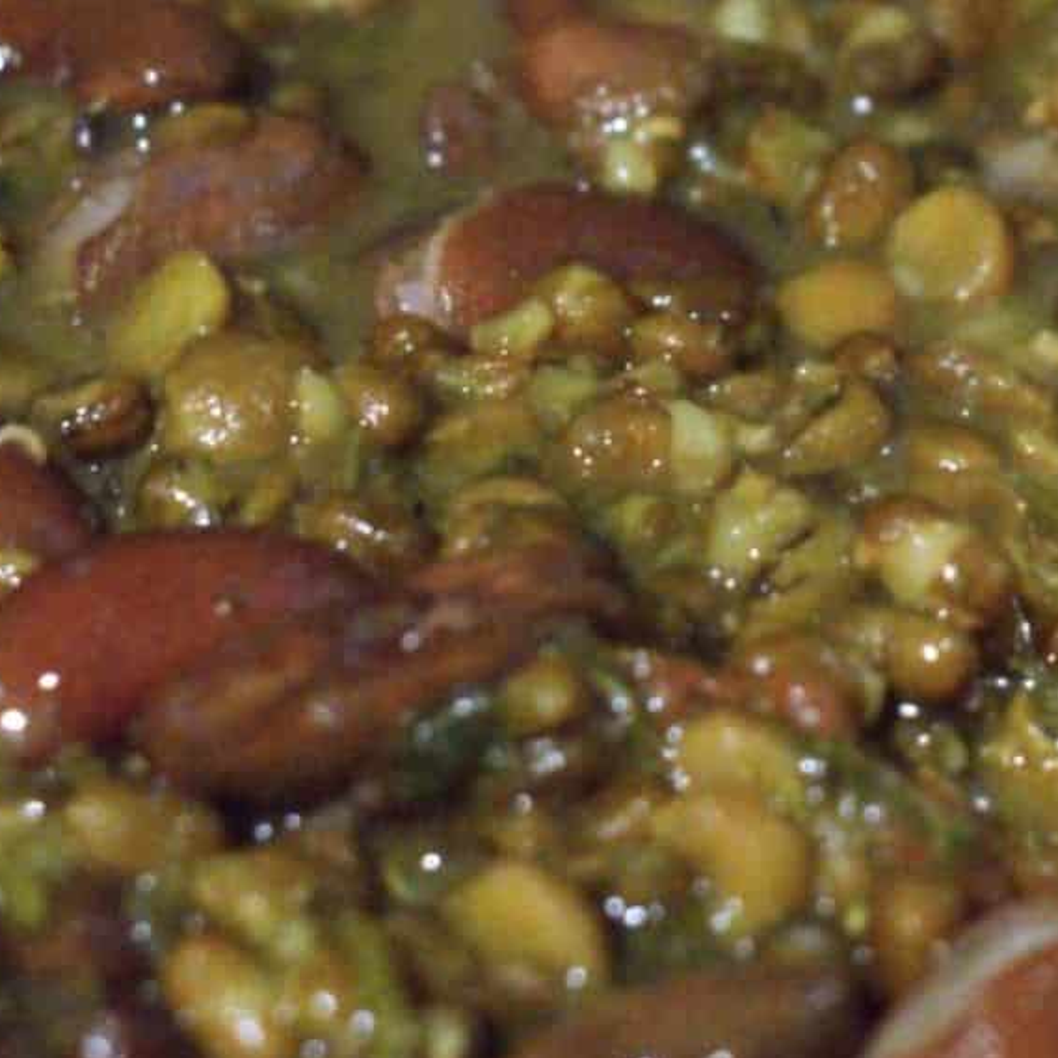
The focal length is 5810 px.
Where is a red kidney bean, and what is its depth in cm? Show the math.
Pixel: (365, 670)
Edge pixels: (153, 761), (607, 566)
Apparent size = √((607 - 153)² + (761 - 566)²) = 494 px
Physical size ≈ 1.8 cm
Depth = focal length · physical size / apparent size = 5810 · 1.8 / 494 = 21.2 cm
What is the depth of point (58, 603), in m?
0.214
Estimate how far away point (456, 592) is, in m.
0.216
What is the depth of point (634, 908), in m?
0.210
